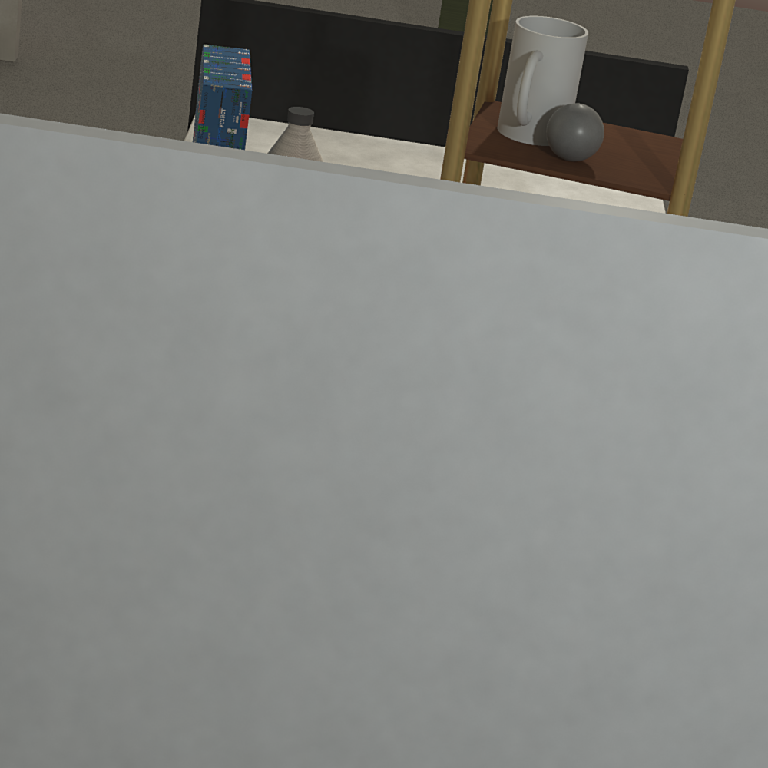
Between the ball at column 574, row 132 and the mug at column 540, row 76, the distance is 8 cm.
Taking depth into account, the spot at pixel column 252, row 138 and the spot at pixel column 588, row 71 are 48 cm apart.
The camera is separated from the mug at column 540, row 76 by 201 cm.
Weighing the spot at pixel column 680, row 548 against the ball at column 574, row 132 for camera distance, the nearer is the spot at pixel column 680, row 548.
